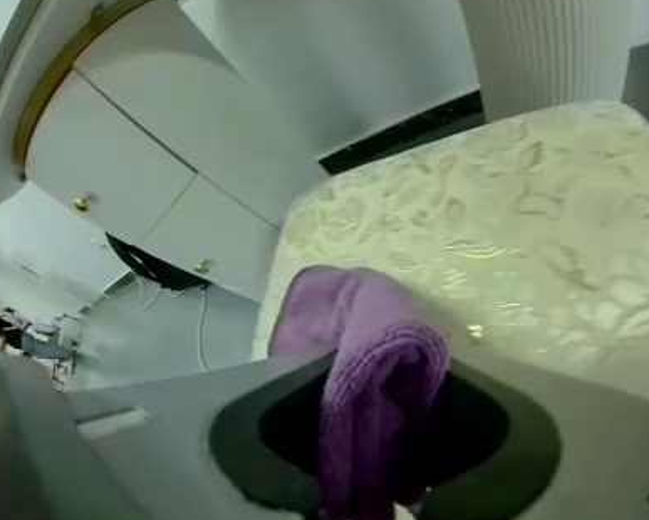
Relative to the camera, the cloth at (361, 378) sits at a depth of 8.1cm.
Seen from the camera, the surface at (150, 215) lies further off than the seat at (572, 242) by about 26.9cm.
As for the surface at (604, 316) and the surface at (295, 81), the farther away is the surface at (295, 81).
Along the camera's viewing axis, the surface at (557, 44) is 15.6cm out.
The direct distance between the seat at (572, 242) and the cloth at (361, 378) works out to 12.1cm.
The distance from the camera to the surface at (599, 185) is 8.5cm.
The 3D distance between the surface at (586, 257) and the surface at (604, 316) comes to 3.1cm.
